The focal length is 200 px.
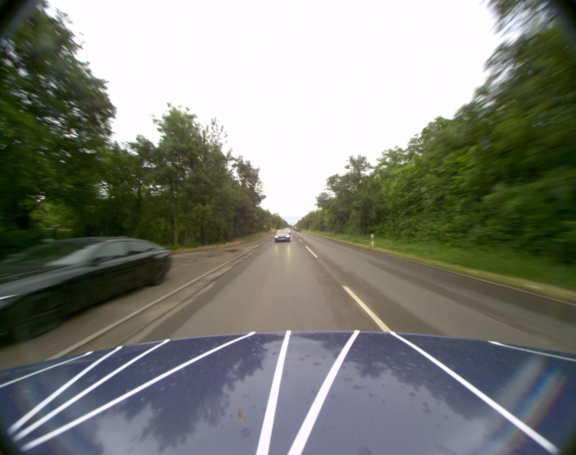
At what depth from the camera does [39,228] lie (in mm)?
16567

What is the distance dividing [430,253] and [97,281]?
555 inches

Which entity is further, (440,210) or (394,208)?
(394,208)

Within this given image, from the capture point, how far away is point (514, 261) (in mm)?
7928

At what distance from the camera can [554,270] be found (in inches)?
261

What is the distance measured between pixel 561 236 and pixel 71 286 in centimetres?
1276

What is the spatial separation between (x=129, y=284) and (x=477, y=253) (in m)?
13.7

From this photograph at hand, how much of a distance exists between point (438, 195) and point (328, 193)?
2275 cm

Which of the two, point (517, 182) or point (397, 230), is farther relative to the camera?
point (397, 230)

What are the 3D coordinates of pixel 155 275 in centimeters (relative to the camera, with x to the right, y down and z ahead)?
(-381, 131, 578)

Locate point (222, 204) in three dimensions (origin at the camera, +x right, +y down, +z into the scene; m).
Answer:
(-6.63, -2.52, 20.20)

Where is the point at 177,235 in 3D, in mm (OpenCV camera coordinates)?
(-9621, 527, 17388)

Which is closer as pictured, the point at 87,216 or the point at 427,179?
the point at 427,179

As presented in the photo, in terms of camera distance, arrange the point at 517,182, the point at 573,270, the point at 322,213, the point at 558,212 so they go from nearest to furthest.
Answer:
the point at 558,212 → the point at 573,270 → the point at 517,182 → the point at 322,213

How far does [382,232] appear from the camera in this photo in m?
20.6

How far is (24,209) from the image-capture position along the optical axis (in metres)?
15.2

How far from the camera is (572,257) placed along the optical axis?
265 inches

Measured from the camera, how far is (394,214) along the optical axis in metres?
20.8

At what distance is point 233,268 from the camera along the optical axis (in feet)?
29.4

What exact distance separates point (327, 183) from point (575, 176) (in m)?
30.2

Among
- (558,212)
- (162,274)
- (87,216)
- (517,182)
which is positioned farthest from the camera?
(87,216)

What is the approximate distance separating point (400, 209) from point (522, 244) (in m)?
12.6

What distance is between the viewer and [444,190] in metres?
13.9
